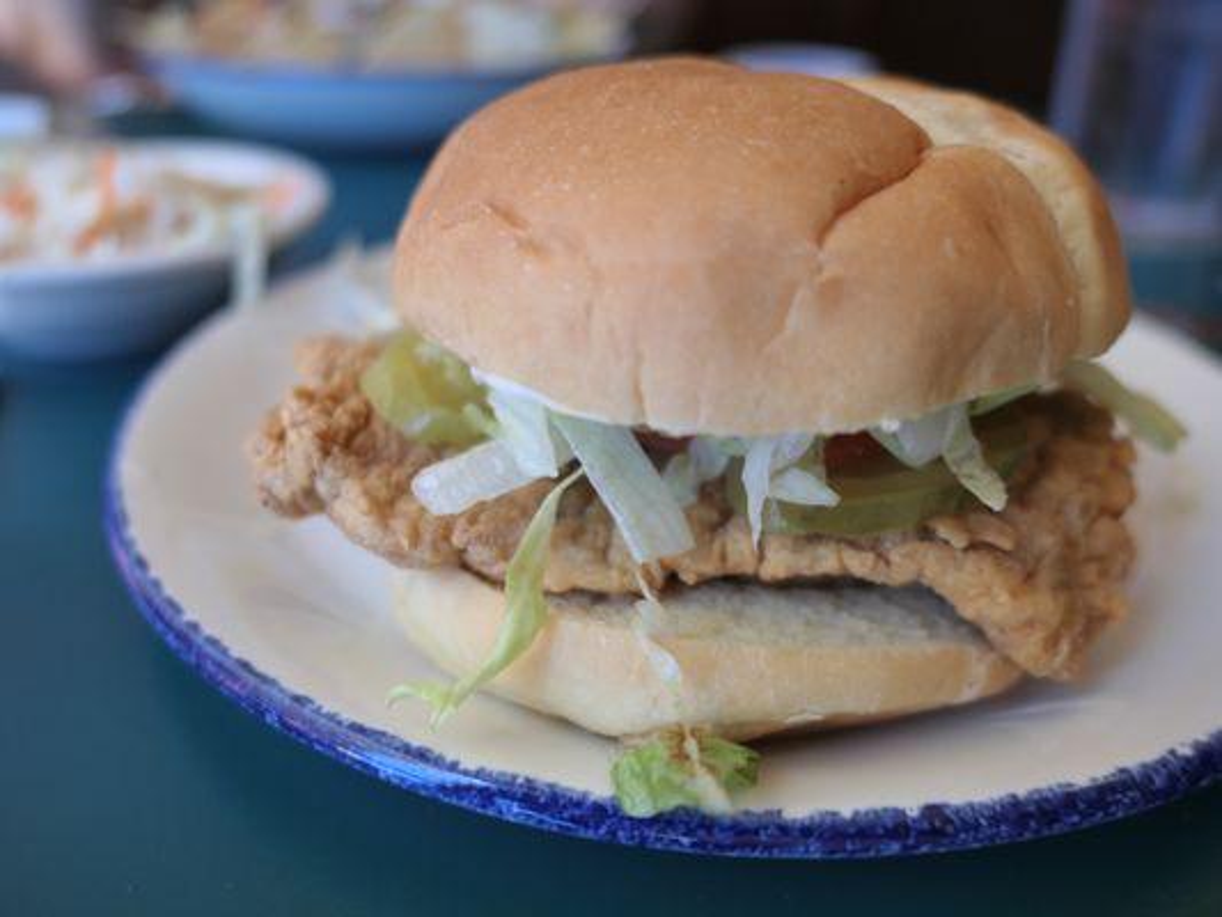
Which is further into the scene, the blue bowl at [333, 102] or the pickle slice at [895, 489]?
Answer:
blue bowl
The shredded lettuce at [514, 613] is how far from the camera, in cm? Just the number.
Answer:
30.7
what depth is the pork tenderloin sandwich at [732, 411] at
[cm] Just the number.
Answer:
29.6
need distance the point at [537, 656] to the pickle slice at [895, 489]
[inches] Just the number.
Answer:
2.5
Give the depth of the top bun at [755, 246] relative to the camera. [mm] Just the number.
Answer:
298
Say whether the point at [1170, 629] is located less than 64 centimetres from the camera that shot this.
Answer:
Yes
